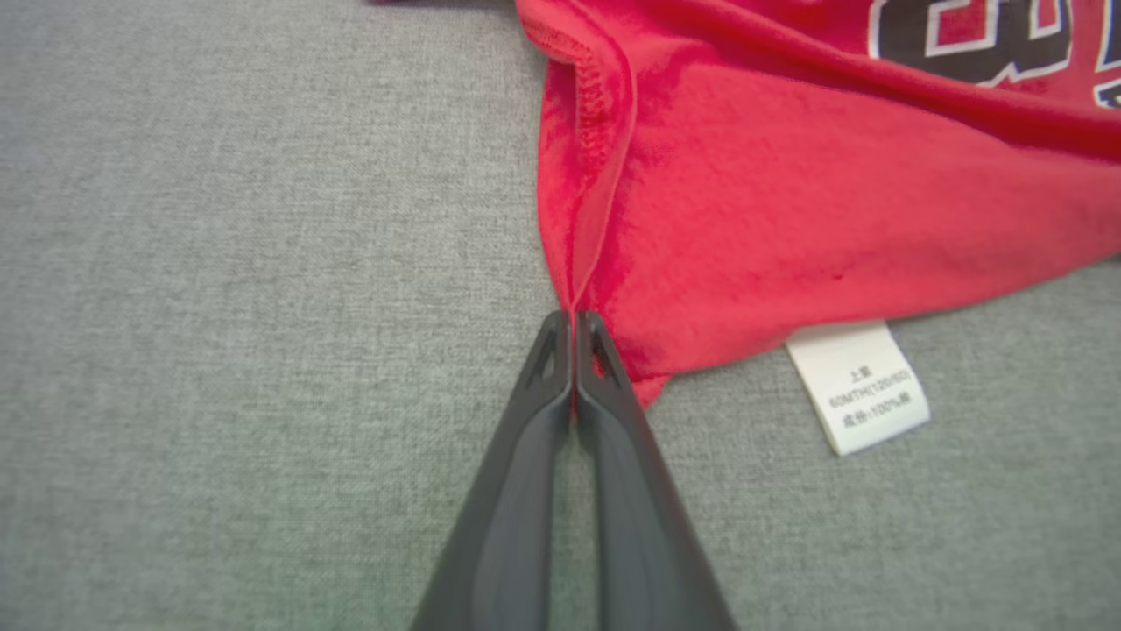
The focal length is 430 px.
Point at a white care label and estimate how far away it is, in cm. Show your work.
Pixel: (858, 386)
Edge pixels: (834, 324), (887, 439)
Size in pixels = √((887 − 834)² + (439 − 324)²) = 127 px
Actual size ≈ 2.9 cm
Depth = focal length × actual size / size in pixels = 430 × 2.9 / 127 = 9.8 cm
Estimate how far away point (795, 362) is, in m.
0.103
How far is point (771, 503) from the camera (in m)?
0.092
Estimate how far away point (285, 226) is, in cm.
11.2
